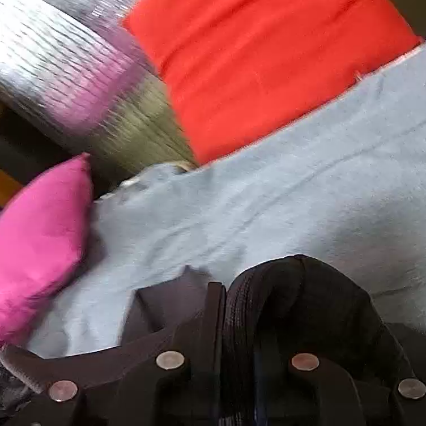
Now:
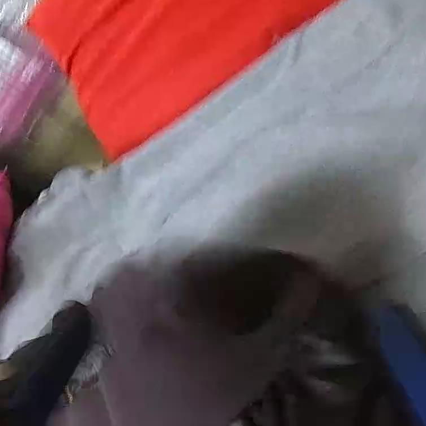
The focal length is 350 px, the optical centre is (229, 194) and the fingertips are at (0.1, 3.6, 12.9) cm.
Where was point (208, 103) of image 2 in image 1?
[296, 124]
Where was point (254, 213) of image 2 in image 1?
[330, 226]
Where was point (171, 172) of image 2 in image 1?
[260, 179]
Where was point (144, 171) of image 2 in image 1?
[234, 175]
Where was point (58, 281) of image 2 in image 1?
[143, 261]
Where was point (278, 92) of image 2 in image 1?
[359, 127]
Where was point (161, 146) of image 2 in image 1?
[252, 155]
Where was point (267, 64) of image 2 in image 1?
[349, 99]
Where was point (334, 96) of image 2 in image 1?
[404, 137]
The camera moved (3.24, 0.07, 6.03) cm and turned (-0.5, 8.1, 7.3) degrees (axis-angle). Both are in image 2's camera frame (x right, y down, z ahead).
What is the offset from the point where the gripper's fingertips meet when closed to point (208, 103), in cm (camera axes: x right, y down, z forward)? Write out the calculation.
In image 1: (296, 124)
Lens distortion: too large to triangulate
Estimated depth ~ 35.2 cm
Right of the camera ~ -2.2 cm
Down from the camera ~ -9.3 cm
Offset = (right, down, depth) - fingertips = (-2.2, -9.3, 35.2) - (0.1, 3.6, 12.9) = (-2.3, -12.9, 22.3) cm
Between the fingers? no
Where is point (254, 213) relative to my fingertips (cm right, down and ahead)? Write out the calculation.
In image 1: (330, 226)
Lens distortion: too large to triangulate
Estimated depth ~ 25.1 cm
Right of the camera = (x - centre x) * depth / focal length = (254 - 229) * 25.1 / 350 = 1.8 cm
Down from the camera = (y - centre y) * depth / focal length = (213 - 194) * 25.1 / 350 = 1.4 cm
Offset = (right, down, depth) - fingertips = (1.8, 1.4, 25.1) - (0.1, 3.6, 12.9) = (1.7, -2.2, 12.2) cm
Between the fingers? no
